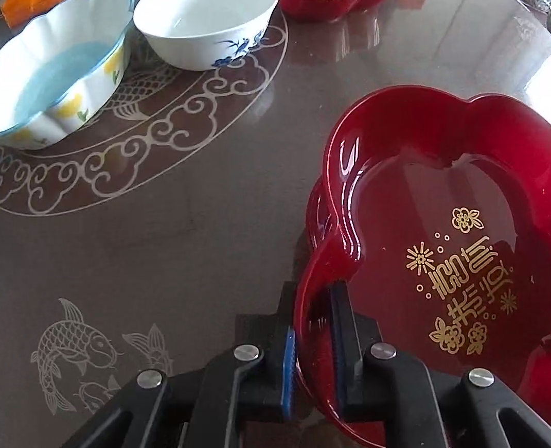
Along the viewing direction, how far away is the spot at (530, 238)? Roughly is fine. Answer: Roughly 13 centimetres.
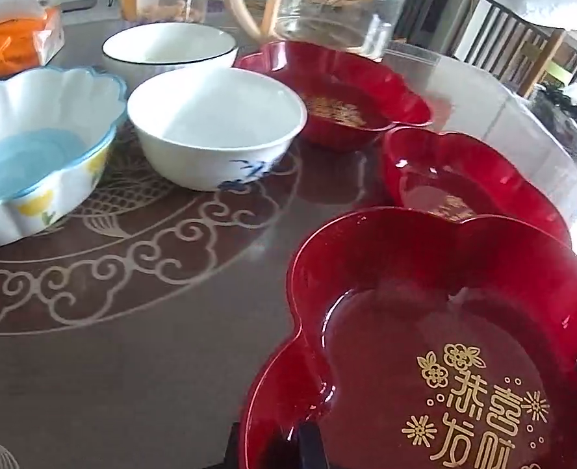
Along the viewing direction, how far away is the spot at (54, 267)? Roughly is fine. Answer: Roughly 20 centimetres.
